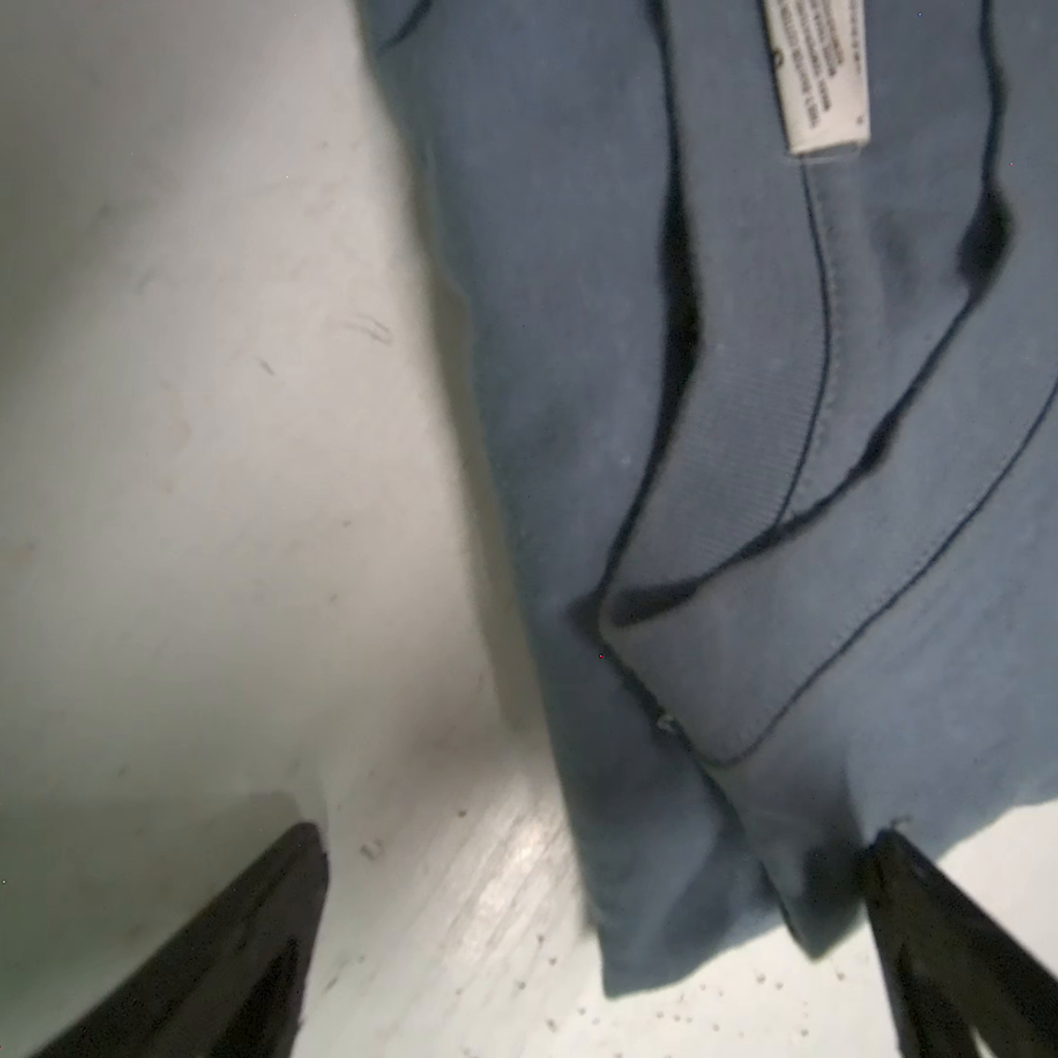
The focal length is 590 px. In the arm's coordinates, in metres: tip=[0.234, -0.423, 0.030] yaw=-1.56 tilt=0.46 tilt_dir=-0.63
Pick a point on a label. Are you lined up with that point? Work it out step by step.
Label: at (808, 93)
Where the gripper would land: (593, 832)
Error right in the image ≈ 0.031 m
Error up in the image ≈ 0.110 m
Image right, in the arm's axes = (cos(yaw), sin(yaw)) = (cos(-1.56), sin(-1.56)) = (0.011, -1.000)
Image up, in the arm's axes = (-sin(yaw), cos(yaw)) = (1.000, 0.011)
Move = error right × image right + error up × image up = 0.031 × (0.011, -1.000) + 0.110 × (1.000, 0.011) = (0.110, -0.030) m
Goal = tip + move = (0.234, -0.423) + (0.110, -0.030) = (0.344, -0.453) m
Distance to move = √(0.110² + (-0.030)²) = 0.114 m
Lined up (within 0.02 m)? 0.114 ≥ 0.02, so no
